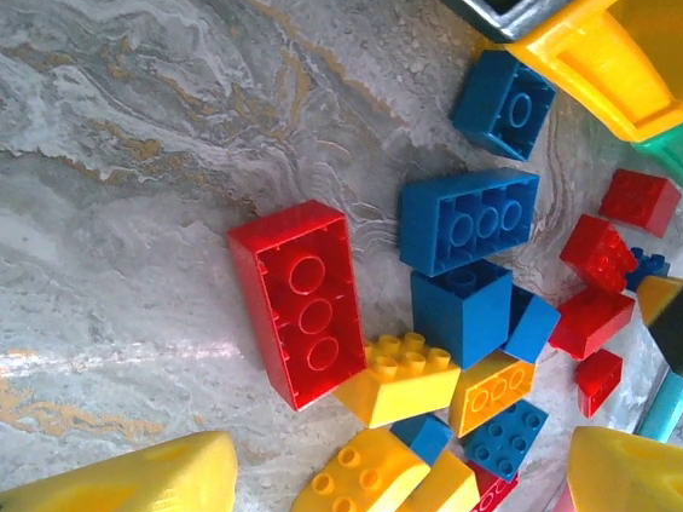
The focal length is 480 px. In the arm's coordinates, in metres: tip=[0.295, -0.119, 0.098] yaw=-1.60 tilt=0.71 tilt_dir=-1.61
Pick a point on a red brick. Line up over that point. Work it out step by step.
Red brick: at (296, 300)
Going straight down, the gripper lands at: (221, 294)
Offset right in the picture ~ 0.017 m
Offset up in the picture ~ -0.001 m
Picture right, in the arm's axes = (cos(yaw), sin(yaw)) = (cos(-1.60), sin(-1.60)) = (-0.029, -1.000)
Picture up, in the arm's axes = (-sin(yaw), cos(yaw)) = (1.000, -0.029)
Move = offset right * picture right + offset up * picture up = 0.017 * (-0.029, -1.000) + (-0.001) * (1.000, -0.029) = (-0.001, -0.017) m
Target = tip + move = (0.295, -0.119) + (-0.001, -0.017) = (0.294, -0.136) m
Length of the move = sqrt((-0.001)**2 + (-0.017)**2) = 0.017 m
Lined up to begin with (within 0.02 m)? 0.017 < 0.02, so yes
